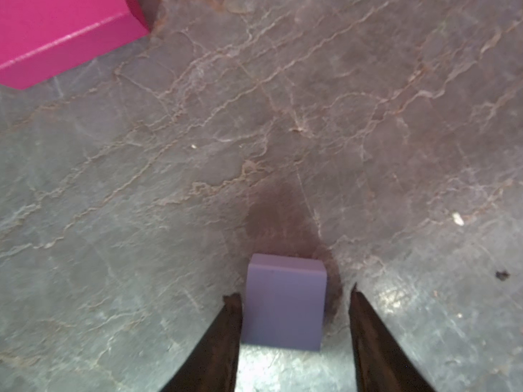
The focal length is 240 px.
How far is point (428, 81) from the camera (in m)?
0.11
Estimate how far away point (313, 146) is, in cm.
10.7
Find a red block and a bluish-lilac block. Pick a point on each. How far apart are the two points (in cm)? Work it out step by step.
Red block: pixel (62, 13), depth ≈ 9.1 cm
Bluish-lilac block: pixel (287, 282), depth ≈ 9.1 cm
Difference in the image plane ≈ 12.8 cm
Depth difference = 9.1 - 9.1 = 0.0 cm
Straight-line distance = sqrt(difference in the image plane^2 + depth difference^2) = sqrt(12.8^2 + 0.0^2) = 12.8 cm
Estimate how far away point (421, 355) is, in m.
0.11
